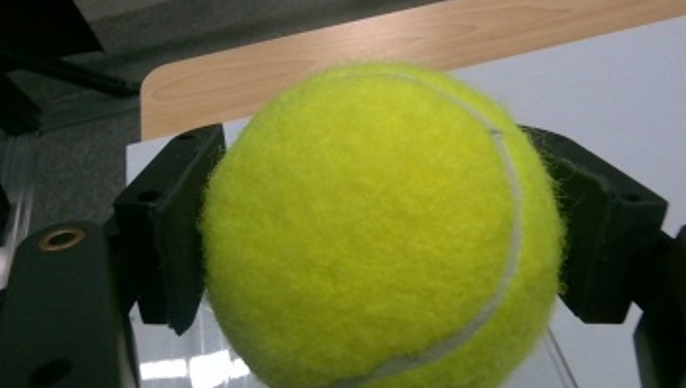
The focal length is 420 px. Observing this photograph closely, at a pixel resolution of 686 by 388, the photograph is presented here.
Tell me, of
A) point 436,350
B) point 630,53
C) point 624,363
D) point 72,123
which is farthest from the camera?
point 72,123

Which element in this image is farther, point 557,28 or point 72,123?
point 72,123

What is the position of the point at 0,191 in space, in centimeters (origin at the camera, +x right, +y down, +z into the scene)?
(-86.3, -0.7, 104.3)

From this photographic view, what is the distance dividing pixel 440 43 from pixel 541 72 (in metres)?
0.09

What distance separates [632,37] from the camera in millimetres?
319

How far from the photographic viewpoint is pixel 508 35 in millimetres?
358

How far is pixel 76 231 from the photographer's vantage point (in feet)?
0.25

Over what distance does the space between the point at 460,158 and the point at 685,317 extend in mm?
42

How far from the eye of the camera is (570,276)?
3.56 inches

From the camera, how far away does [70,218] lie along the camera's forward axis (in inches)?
41.28

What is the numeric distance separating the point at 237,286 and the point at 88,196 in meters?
1.19

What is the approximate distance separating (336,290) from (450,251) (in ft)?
0.06

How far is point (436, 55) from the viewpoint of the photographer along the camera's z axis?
1.155 feet

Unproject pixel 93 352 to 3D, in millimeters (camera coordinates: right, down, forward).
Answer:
(-32, 20, 53)

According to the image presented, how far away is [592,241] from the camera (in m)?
0.08

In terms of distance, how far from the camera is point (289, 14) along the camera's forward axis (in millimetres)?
1380

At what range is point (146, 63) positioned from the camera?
1.30 metres

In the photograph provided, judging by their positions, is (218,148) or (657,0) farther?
(657,0)

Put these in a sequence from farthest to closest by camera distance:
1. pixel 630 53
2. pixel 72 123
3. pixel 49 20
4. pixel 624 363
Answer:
pixel 72 123 → pixel 49 20 → pixel 630 53 → pixel 624 363

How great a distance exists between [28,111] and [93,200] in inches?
14.79

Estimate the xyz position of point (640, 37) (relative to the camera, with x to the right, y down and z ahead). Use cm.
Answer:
(22.6, -11.9, 31.8)

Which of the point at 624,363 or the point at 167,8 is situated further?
the point at 167,8
